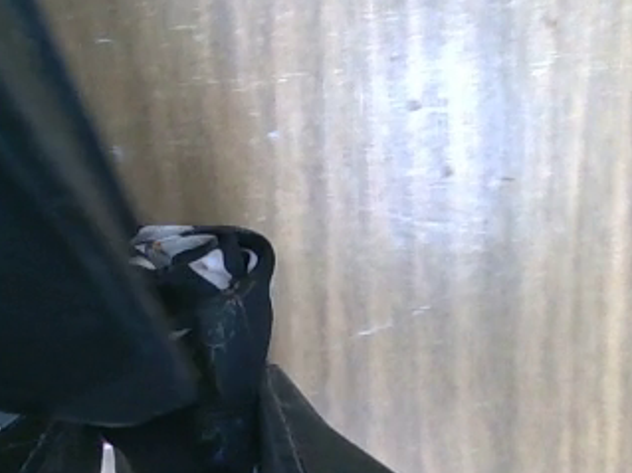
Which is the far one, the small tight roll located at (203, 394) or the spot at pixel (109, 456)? the spot at pixel (109, 456)
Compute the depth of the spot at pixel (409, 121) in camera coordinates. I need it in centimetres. about 14.3 centimeters
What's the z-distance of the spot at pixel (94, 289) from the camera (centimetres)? about 8.1 centimeters
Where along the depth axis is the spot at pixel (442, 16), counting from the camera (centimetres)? about 13.8 centimeters
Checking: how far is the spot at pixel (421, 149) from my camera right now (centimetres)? about 14.4 centimeters
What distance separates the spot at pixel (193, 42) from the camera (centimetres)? about 13.5 centimeters
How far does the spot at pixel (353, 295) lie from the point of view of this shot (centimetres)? about 15.1 centimeters
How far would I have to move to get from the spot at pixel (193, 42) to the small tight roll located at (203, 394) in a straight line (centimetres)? about 6.1 centimeters
